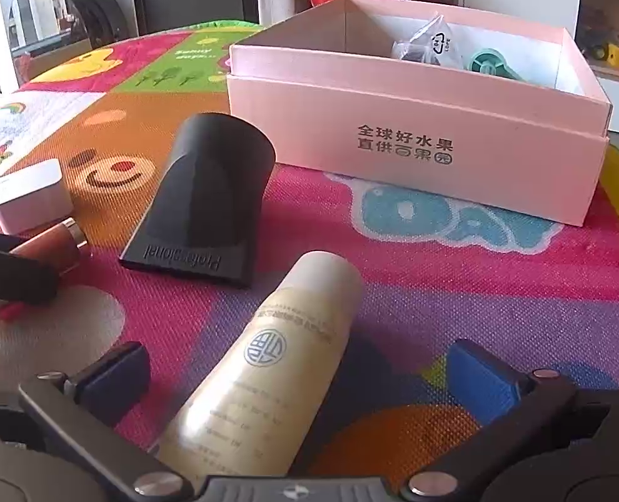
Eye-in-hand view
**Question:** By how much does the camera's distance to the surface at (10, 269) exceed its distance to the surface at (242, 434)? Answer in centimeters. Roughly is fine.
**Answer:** 4

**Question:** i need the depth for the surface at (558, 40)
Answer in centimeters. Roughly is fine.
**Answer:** 32

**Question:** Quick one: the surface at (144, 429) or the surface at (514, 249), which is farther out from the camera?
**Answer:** surface at (514, 249)

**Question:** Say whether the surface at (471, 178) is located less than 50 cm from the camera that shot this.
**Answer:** Yes

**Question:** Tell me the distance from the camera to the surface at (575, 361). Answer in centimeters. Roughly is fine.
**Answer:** 15

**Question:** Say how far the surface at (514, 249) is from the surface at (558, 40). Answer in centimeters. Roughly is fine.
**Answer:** 24

